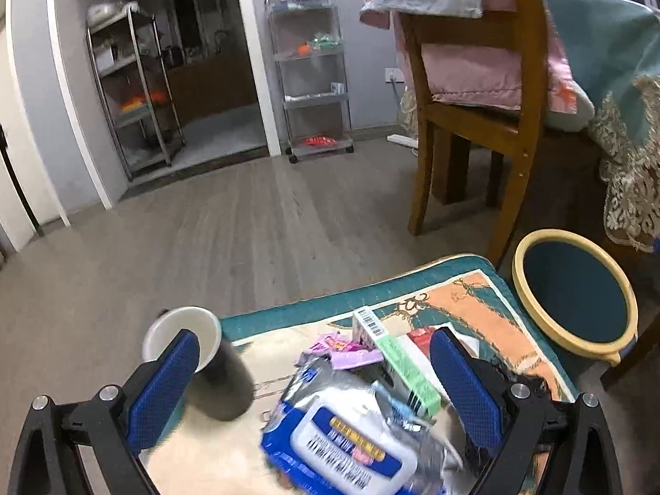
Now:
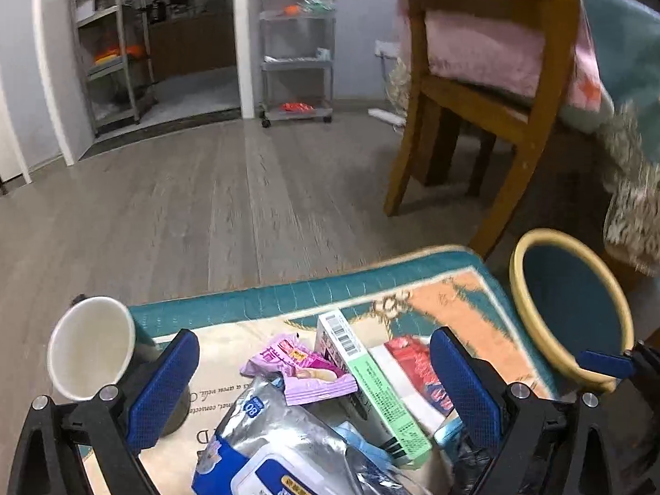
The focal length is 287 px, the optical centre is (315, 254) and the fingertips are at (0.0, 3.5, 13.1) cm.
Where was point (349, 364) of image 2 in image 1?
[376, 342]
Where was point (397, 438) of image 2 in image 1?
[414, 391]
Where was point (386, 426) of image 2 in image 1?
[406, 383]
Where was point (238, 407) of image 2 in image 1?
[298, 377]
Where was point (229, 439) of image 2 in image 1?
[291, 400]
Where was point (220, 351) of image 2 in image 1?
[277, 349]
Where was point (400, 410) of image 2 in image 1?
[416, 371]
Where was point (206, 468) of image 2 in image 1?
[273, 426]
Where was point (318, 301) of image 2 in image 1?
[353, 307]
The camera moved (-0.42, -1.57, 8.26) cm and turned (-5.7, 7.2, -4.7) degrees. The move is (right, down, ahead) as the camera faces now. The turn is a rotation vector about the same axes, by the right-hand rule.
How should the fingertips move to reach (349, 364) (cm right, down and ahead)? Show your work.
Match in image 1: (376, 342)
Lens distortion: small
Without the rotation = (376, 342) rotated by (5.7, -7.2, 4.7) degrees = (332, 313)
Disparity in y = 313 - 364 = -51 px
Pixels from centre = 313 - 254 = 59 px
Depth = (focal length · move down - pixels from centre · move ahead) / disparity = (287 · (-1.57) - 59 · 8.26) / (-51) = (-450.59 - 487.34) / (-51) = -937.93 / (-51) = 18.4 cm
Right of the camera ≈ 2.3 cm
Down from the camera ≈ 7.5 cm
From the fingertips = (right, down, depth) - fingertips = (2.3, 7.5, 18.4) - (0.0, 3.5, 13.1) = (2.3, 4.0, 5.3) cm
Is that point where the fingertips would close? no
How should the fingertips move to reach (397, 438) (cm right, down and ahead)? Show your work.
Match in image 1: (414, 391)
Lens distortion: too large to triangulate
Depth by eye ≈ 14.4 cm
Right of the camera ≈ 5.0 cm
Down from the camera ≈ 11.3 cm
From the fingertips = (right, down, depth) - fingertips = (5.0, 11.3, 14.4) - (0.0, 3.5, 13.1) = (5.0, 7.8, 1.3) cm
Is that point where the fingertips would close? no
